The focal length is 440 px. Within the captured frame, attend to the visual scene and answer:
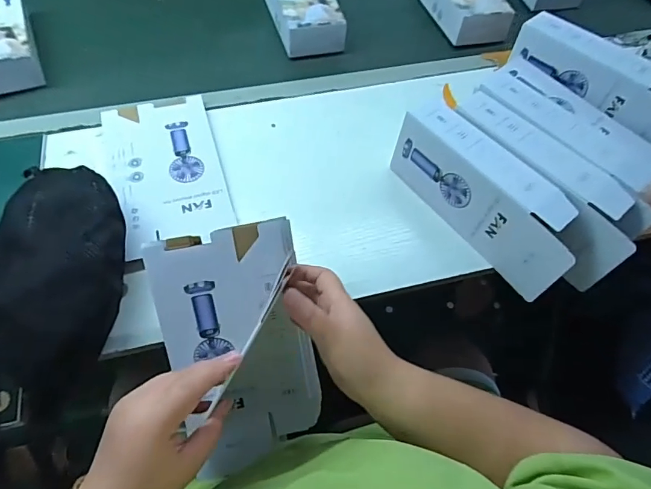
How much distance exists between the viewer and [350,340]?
1.232 ft

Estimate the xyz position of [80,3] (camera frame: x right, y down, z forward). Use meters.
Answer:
(-0.425, -0.417, 0.767)

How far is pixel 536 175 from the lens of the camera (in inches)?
19.03

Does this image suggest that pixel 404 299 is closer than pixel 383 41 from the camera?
No

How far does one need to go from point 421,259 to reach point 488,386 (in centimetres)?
27.2

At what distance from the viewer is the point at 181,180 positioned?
1.924 ft

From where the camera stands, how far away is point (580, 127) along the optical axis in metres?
0.532

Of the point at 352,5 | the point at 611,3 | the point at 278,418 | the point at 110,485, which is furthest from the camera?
the point at 352,5

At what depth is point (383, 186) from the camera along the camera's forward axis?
1.951ft

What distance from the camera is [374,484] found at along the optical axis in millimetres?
322

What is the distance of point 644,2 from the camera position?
80.6 cm

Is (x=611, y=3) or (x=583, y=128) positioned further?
(x=611, y=3)

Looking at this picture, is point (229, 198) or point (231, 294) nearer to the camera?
point (231, 294)

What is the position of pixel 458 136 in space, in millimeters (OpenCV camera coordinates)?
(155, -126, 516)

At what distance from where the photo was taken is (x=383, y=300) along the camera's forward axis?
50.06 inches

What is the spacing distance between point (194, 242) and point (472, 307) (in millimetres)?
991

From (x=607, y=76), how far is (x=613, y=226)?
0.804 feet

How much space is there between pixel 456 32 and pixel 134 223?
0.586 metres

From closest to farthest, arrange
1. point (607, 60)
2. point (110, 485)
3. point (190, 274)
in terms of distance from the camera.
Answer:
point (110, 485) < point (190, 274) < point (607, 60)

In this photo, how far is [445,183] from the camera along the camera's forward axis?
0.540 m

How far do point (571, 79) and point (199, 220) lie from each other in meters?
0.539

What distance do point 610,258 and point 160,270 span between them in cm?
47.6

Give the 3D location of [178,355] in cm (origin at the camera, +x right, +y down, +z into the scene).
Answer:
(-16.1, 12.1, 48.4)
